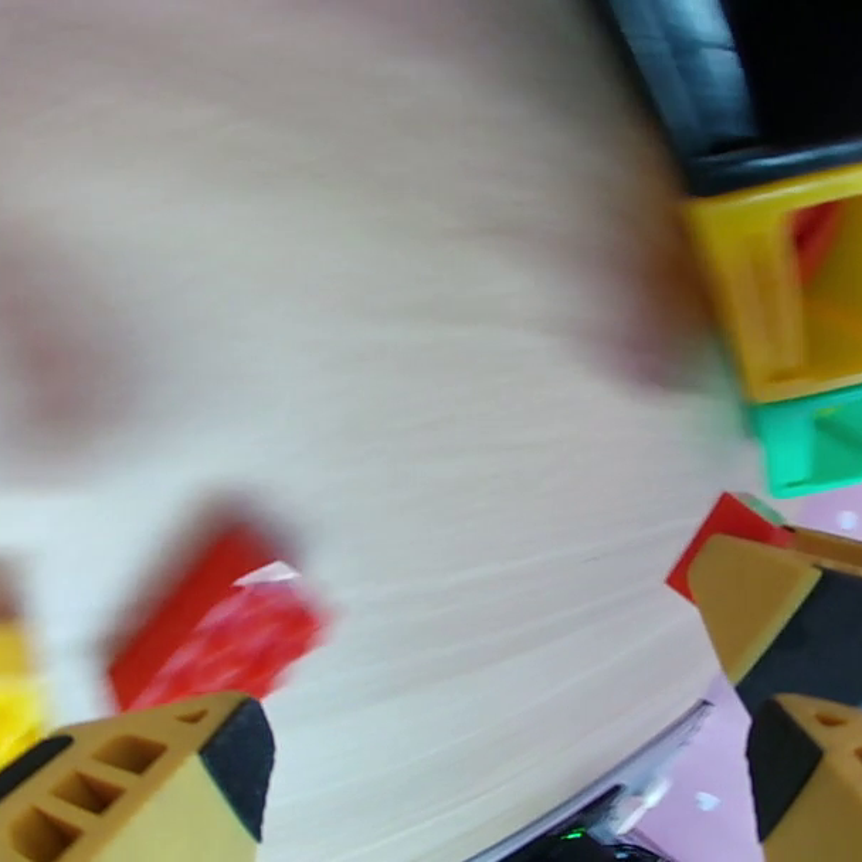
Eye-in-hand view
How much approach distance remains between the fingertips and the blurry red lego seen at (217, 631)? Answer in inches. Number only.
1.2
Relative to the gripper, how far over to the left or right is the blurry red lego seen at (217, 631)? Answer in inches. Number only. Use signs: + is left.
+2.7
